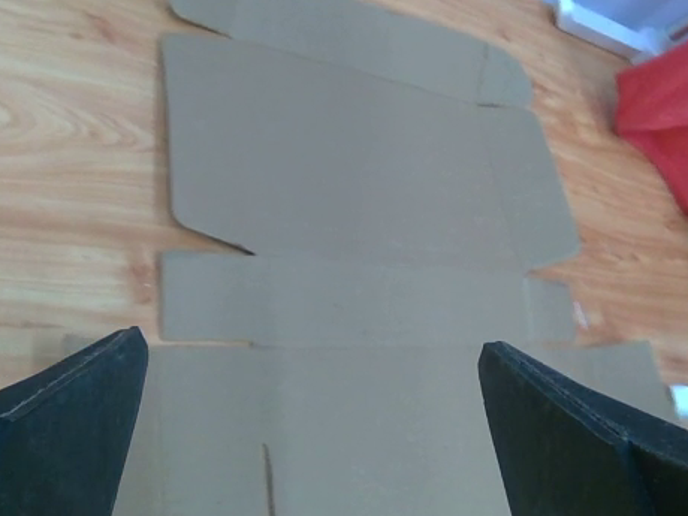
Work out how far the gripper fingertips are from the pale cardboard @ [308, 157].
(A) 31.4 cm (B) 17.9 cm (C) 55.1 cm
(A) 31.4 cm
